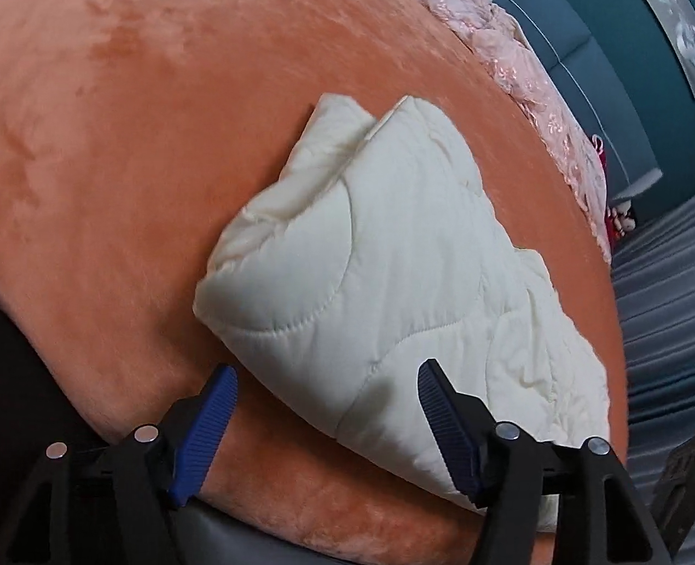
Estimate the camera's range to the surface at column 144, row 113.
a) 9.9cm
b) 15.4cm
b) 15.4cm
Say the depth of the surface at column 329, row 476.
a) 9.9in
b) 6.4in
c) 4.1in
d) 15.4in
b) 6.4in
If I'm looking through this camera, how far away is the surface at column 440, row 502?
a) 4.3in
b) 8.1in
b) 8.1in
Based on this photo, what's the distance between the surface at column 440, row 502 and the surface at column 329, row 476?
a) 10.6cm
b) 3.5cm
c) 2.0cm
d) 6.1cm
a) 10.6cm
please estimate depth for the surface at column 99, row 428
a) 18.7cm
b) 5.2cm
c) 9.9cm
c) 9.9cm
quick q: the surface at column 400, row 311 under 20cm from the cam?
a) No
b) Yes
b) Yes
